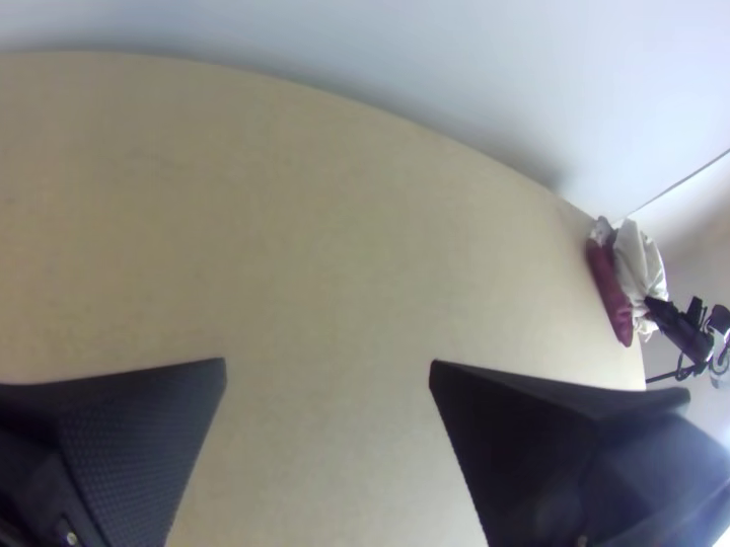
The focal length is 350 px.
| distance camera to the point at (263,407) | 20.5 centimetres |
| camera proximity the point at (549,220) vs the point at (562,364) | The point at (562,364) |
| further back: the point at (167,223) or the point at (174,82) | The point at (174,82) |
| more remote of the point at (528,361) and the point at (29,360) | The point at (528,361) |
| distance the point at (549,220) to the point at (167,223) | 53.8 centimetres |
